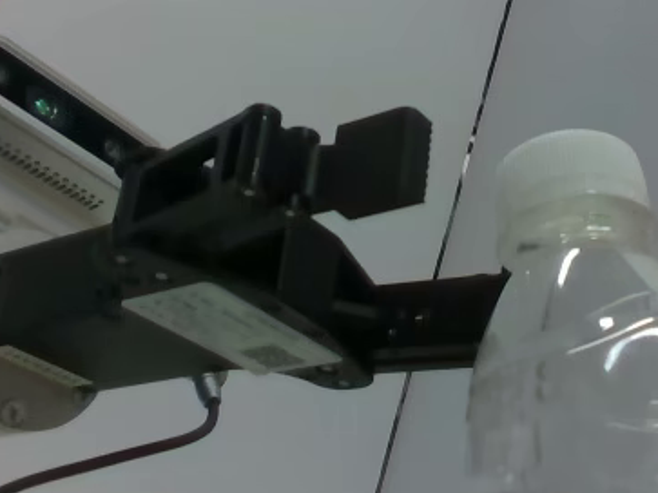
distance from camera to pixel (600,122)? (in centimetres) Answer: 78.9 cm.
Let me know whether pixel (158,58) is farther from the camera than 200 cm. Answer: No.
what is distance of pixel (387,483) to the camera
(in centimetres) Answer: 92.9 cm.
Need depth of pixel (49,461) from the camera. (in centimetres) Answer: 83.8 cm.
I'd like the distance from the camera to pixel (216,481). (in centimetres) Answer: 88.7 cm.
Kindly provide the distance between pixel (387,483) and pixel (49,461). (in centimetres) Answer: 27.4 cm.
